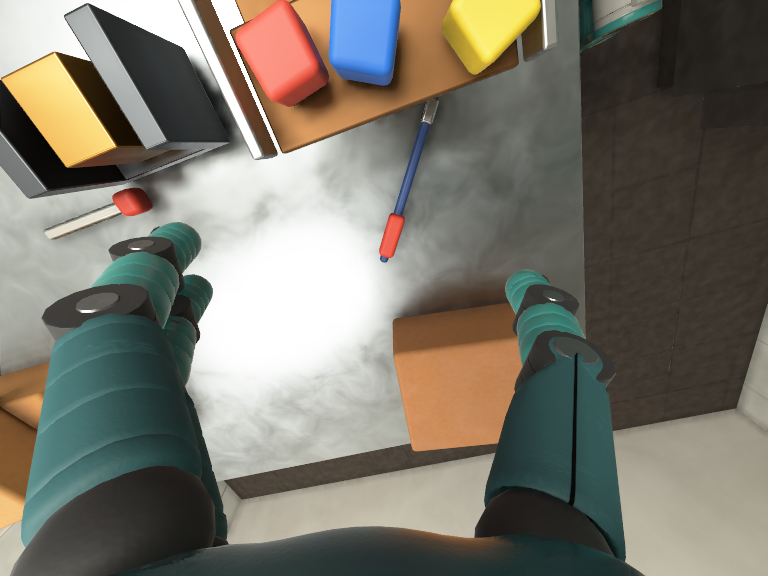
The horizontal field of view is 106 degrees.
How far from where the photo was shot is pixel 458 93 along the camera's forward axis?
0.911ft

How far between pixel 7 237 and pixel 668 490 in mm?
2376

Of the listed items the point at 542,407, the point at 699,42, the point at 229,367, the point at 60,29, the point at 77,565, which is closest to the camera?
the point at 77,565

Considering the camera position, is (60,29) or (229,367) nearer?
(60,29)

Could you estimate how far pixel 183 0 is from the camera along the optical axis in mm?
143

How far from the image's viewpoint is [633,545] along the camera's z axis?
129.5cm

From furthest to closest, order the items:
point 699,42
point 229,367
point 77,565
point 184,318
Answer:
1. point 699,42
2. point 229,367
3. point 184,318
4. point 77,565

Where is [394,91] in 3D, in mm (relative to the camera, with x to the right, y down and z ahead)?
(7, -123, 182)

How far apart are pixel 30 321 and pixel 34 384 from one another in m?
0.102

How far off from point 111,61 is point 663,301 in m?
1.870

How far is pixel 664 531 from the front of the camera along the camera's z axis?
1302 mm

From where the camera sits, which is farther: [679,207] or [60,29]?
[679,207]

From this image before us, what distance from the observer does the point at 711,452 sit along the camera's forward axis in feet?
4.896

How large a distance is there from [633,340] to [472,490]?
3.909 feet

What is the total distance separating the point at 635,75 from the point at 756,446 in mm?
1892

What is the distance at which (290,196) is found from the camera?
0.322m

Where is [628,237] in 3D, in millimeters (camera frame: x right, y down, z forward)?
(1014, -209, 1202)

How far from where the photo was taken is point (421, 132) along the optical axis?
0.932ft

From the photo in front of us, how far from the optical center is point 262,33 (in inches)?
5.64

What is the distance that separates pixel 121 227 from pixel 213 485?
1.332 feet

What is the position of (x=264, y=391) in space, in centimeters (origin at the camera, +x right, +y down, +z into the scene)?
(-18.7, 16.2, 45.5)

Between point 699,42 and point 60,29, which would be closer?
point 60,29

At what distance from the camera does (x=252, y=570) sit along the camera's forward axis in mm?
29
